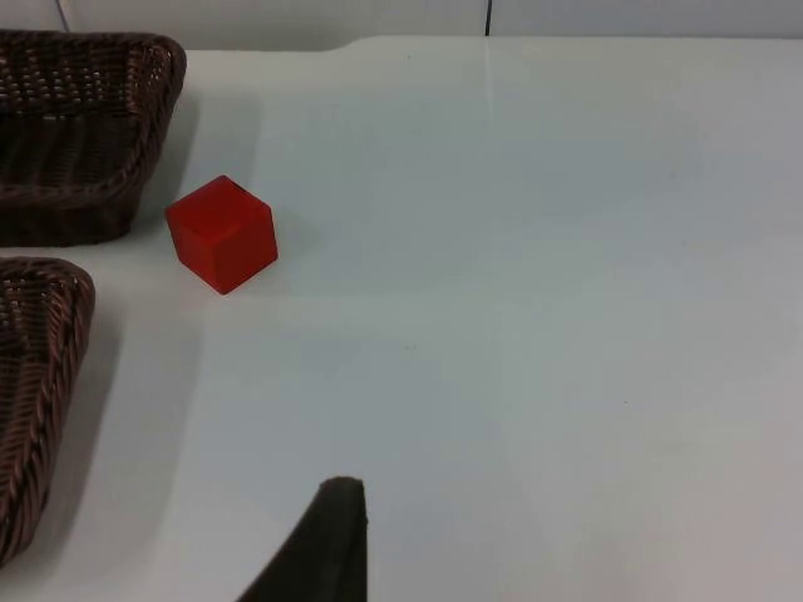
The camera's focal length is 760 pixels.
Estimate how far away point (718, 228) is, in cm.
55.8
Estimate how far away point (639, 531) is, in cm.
40.8
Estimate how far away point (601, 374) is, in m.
0.474
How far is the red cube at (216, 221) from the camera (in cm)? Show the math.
Physical size ≈ 6.6 cm
Endpoints: (196, 190), (252, 275)
Size in the image = √((252 - 196)² + (275 - 190)²) = 102 px
Distance = focal length × physical size / size in the image = 760 × 6.6 / 102 = 49.2 cm
